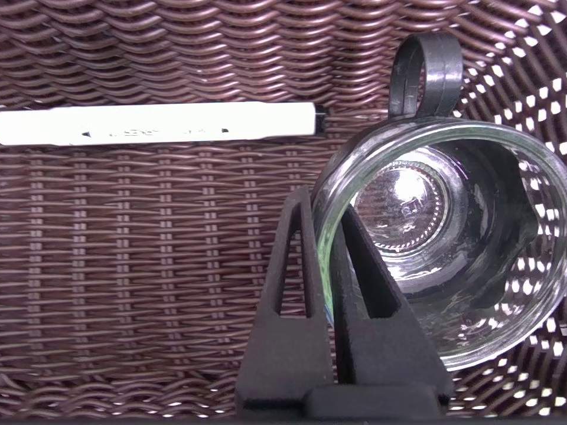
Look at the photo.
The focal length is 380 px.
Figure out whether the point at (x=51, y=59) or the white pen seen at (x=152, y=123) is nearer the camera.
the point at (x=51, y=59)

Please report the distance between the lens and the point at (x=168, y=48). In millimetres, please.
148 mm

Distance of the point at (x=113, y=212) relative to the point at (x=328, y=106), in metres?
0.120 m

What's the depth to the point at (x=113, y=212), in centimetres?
18.9 cm

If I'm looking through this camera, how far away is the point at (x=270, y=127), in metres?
0.188 m

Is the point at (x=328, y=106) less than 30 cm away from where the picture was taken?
yes

